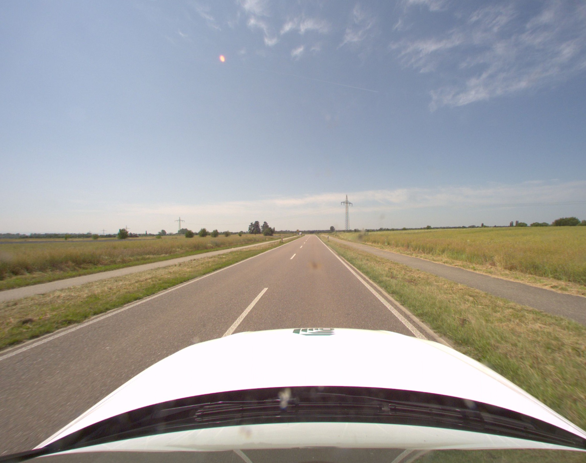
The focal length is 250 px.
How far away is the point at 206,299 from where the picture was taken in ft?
20.5

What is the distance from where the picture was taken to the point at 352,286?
7089mm

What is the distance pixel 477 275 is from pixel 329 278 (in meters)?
6.24

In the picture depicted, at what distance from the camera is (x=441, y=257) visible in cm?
1648

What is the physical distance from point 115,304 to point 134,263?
12610 mm

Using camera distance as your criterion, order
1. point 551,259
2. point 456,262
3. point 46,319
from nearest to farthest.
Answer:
point 46,319 < point 551,259 < point 456,262

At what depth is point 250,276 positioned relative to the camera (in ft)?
30.5

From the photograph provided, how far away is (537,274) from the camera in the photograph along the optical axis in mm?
9424

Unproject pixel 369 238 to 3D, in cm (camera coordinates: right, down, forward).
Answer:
(1240, 106, 4016)

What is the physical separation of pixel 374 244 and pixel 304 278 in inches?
1078

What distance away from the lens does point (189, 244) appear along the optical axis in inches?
1096

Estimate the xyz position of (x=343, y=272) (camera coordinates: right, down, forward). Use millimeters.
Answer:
(1934, 1538, 9504)

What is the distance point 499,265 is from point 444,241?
7.91 metres

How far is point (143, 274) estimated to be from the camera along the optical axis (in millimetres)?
11480

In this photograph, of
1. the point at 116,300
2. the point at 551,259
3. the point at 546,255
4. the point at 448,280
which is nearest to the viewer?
the point at 116,300

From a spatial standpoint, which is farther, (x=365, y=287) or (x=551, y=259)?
(x=551, y=259)

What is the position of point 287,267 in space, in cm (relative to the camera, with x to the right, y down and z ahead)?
(-19, 158, 1115)

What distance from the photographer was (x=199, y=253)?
2553cm

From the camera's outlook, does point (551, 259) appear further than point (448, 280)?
Yes

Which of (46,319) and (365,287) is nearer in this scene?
(46,319)

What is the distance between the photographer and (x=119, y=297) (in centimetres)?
664

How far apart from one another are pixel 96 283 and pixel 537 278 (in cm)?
1568

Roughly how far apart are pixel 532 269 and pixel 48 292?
58.0ft
